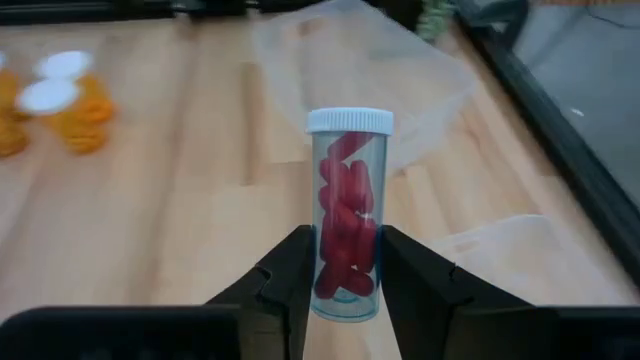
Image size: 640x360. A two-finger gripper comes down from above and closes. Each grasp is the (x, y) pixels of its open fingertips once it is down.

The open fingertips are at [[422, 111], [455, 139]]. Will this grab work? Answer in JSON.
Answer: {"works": true}

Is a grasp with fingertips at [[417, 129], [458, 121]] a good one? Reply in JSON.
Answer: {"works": false, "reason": "finger_hits_object"}

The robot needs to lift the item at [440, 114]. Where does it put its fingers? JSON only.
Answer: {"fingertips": [[422, 113], [448, 138]]}

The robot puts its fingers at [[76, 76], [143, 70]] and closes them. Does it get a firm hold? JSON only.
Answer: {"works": false, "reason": "finger_hits_object"}

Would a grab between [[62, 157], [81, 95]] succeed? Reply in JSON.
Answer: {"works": false, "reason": "finger_hits_object"}

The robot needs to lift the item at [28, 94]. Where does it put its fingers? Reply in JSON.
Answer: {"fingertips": [[30, 127], [113, 81]]}

